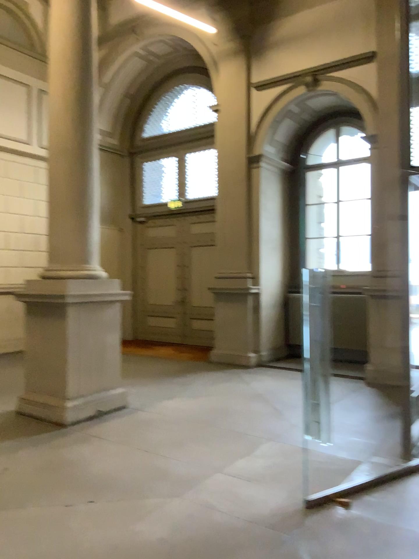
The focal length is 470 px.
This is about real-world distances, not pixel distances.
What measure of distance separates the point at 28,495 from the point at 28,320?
223 cm

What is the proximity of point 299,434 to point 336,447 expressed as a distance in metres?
0.48

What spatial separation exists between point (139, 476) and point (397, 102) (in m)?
3.51

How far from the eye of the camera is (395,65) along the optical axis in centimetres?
376

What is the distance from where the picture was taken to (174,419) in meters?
4.70

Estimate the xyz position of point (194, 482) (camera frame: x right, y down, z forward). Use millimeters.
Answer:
(-115, 1451, 3322)

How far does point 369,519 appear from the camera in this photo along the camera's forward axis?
2.84 m

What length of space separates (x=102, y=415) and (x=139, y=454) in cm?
117

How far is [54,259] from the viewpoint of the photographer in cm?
495

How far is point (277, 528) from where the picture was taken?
274cm

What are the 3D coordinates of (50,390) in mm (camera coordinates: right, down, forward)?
(-1635, 1153, 4781)

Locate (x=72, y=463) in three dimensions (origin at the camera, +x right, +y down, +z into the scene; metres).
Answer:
(-1.09, 1.45, 3.68)

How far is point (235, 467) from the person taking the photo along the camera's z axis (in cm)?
358

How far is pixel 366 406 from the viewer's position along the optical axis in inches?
197

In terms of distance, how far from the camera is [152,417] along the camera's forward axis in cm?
478

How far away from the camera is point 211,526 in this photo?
277 cm
